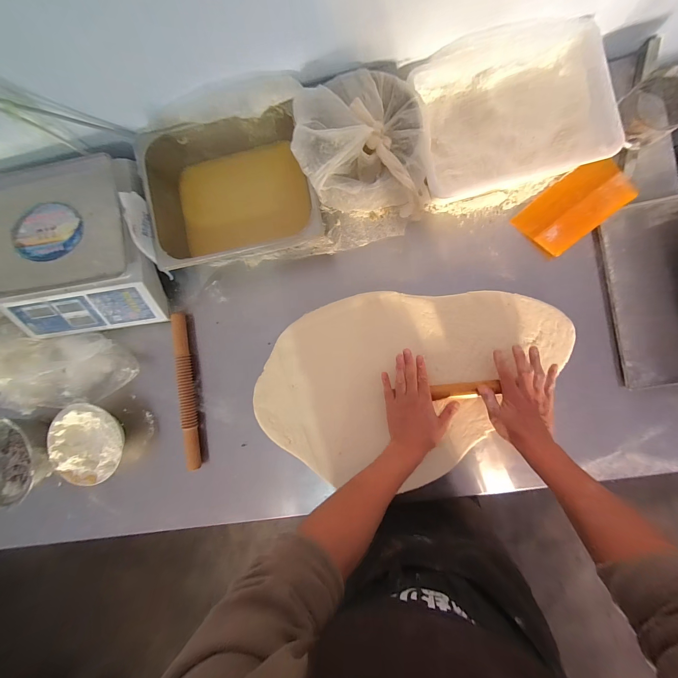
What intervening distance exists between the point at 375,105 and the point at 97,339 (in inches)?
28.74

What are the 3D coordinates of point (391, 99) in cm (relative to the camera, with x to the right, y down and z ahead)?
(8.7, -40.0, 49.0)

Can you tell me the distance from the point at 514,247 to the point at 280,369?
537 millimetres

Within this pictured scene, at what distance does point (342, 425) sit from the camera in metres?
0.63

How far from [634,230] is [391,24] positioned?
1.909ft

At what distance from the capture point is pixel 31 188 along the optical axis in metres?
0.70

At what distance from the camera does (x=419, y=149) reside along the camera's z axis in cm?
49.2

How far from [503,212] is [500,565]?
2.255 ft

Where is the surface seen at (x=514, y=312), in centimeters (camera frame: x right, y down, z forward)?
(34.7, -5.2, 58.0)

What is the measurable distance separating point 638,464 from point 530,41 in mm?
800

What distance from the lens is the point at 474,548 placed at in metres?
0.56

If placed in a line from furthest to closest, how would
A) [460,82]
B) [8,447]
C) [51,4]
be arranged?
[8,447], [460,82], [51,4]

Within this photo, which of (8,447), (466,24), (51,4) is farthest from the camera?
(8,447)

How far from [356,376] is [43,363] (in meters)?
0.70

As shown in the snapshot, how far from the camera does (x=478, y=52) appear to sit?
51.5cm

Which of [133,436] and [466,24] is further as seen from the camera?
[133,436]

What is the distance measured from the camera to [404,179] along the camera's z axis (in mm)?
476

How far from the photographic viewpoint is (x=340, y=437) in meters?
0.63

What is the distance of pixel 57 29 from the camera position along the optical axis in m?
0.43

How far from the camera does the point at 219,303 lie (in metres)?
0.66

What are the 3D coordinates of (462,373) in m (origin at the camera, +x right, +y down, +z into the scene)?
(0.250, 0.070, 0.592)

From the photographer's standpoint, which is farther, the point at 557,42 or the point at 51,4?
the point at 557,42
